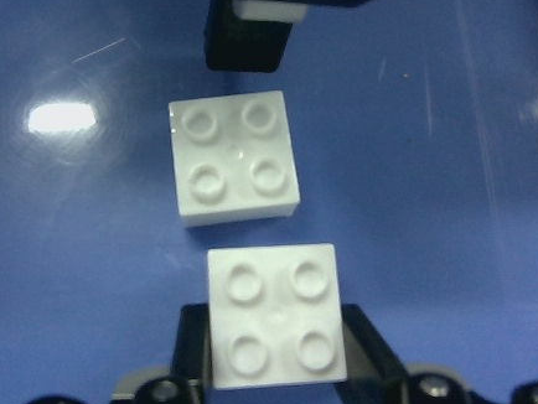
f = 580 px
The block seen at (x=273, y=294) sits 137 millimeters from the camera.
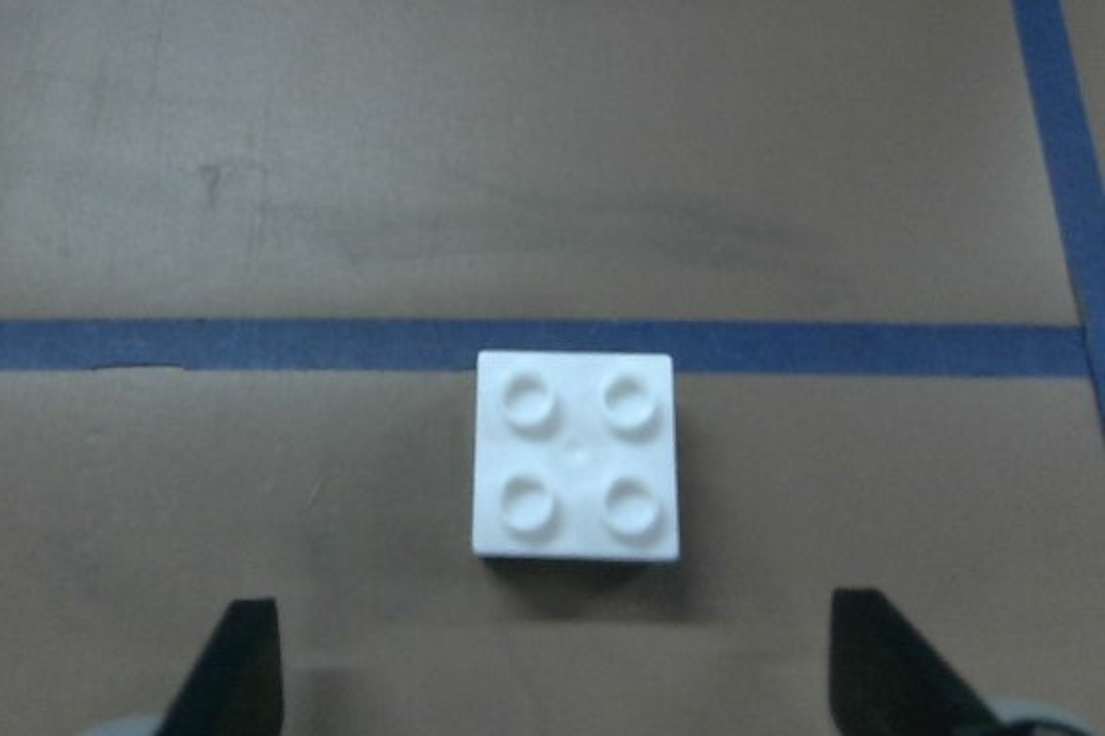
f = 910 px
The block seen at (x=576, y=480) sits 144 millimeters from the camera.
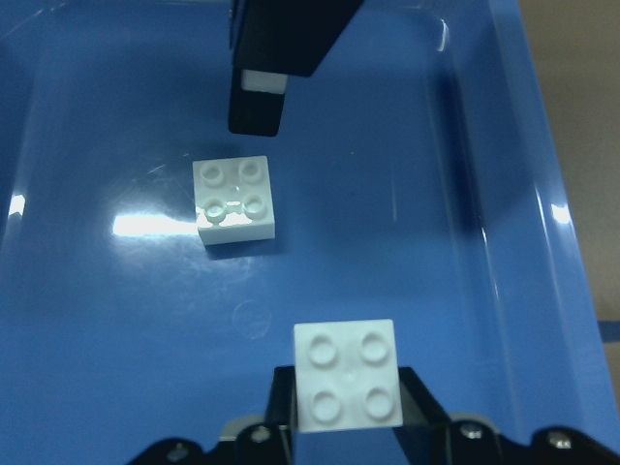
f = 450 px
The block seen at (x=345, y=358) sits 138 millimeters from the camera.
